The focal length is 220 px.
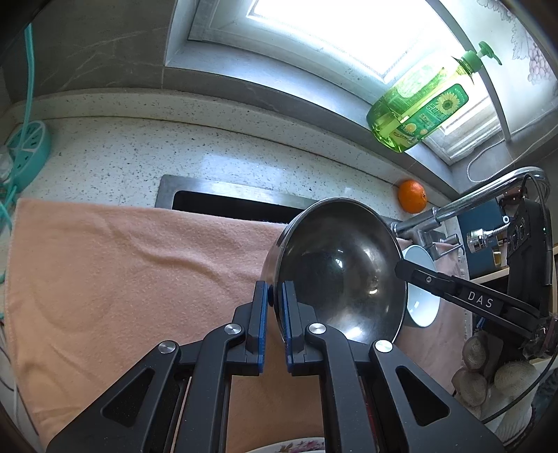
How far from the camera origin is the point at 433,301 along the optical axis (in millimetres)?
234

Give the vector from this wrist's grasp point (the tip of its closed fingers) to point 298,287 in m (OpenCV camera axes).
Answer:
(0.019, 0.010, 0.035)

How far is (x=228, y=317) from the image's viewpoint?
0.178m

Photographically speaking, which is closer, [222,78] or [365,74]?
[222,78]

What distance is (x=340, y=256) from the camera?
18.9 cm

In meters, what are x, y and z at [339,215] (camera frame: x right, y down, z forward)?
(0.055, -0.014, 0.178)

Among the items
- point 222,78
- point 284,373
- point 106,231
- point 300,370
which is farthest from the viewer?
point 222,78

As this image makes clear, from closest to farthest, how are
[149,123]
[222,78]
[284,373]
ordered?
[284,373] → [222,78] → [149,123]

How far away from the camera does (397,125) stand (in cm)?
26.8

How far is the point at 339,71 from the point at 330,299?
384 mm

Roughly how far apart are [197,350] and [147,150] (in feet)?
0.856

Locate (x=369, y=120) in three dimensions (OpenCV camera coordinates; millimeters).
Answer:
(164, -193, 311)

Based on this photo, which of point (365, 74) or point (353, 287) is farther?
point (365, 74)

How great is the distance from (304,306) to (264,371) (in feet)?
0.400

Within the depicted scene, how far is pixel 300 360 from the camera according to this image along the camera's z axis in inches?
2.63

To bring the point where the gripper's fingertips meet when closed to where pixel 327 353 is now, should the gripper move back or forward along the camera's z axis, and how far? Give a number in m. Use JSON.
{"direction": "back", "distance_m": 0.066}

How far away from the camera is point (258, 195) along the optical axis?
0.897 feet

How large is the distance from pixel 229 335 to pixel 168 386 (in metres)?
0.032

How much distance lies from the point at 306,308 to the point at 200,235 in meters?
0.132

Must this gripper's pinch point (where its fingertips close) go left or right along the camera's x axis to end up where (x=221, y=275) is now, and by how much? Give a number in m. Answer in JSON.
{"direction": "left", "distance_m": 0.048}

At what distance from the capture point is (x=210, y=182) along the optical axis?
0.252 meters

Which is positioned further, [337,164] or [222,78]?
[337,164]

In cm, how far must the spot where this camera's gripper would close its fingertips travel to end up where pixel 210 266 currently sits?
8.2

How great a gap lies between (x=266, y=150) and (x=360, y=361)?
30.4 centimetres

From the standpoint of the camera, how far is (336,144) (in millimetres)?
327

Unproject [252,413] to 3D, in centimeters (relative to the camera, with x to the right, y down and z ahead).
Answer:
(-2.1, 17.4, 15.0)

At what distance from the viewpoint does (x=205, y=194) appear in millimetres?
245
